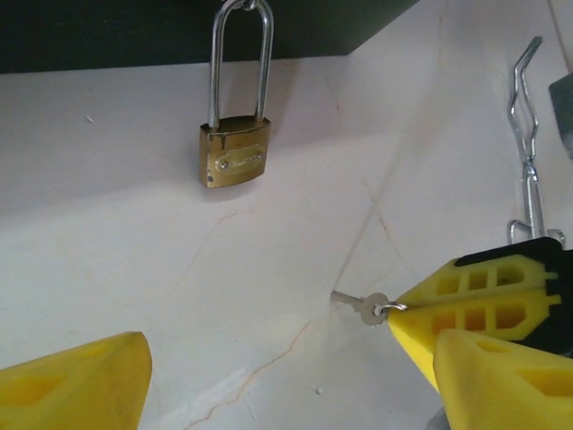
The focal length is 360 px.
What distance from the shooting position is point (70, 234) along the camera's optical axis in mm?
126

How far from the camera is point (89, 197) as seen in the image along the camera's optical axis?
132mm

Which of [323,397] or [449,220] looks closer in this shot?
[323,397]

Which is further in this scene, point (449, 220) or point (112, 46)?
point (449, 220)

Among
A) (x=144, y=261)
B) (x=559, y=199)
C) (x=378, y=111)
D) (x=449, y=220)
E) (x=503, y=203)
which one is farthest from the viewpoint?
(x=559, y=199)

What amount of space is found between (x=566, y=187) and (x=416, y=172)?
267 millimetres

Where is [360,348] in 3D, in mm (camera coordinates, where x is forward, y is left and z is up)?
(193, -39, -71)

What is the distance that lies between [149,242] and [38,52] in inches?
2.91

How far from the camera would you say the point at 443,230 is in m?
0.253

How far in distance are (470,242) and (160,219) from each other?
0.743 feet

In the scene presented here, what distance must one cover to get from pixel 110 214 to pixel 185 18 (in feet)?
0.250

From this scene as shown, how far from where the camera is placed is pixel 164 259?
14.3cm

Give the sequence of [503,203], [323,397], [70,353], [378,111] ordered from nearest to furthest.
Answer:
[70,353], [323,397], [378,111], [503,203]

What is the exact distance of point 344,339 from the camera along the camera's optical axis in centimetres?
18.8

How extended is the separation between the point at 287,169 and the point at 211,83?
0.067 metres

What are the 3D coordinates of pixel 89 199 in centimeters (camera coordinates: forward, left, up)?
(13.1, 7.2, 0.6)

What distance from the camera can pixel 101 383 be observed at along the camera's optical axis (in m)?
0.072

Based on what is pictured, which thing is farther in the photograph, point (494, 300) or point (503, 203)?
point (503, 203)

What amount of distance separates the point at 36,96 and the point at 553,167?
0.458 meters

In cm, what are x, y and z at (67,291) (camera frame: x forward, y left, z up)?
(12.3, 7.5, -2.6)

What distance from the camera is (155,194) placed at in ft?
0.477

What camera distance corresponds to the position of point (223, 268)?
15.7cm

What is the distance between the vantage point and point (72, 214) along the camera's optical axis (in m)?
0.128
